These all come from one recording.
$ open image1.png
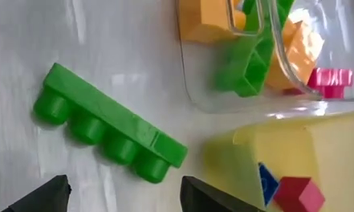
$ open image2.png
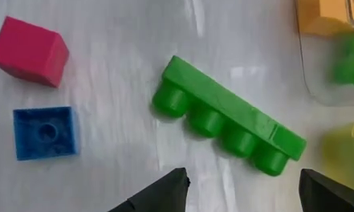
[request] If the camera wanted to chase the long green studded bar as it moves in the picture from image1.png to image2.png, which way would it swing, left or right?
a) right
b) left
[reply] a
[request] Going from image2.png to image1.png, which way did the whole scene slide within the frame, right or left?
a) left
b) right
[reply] a
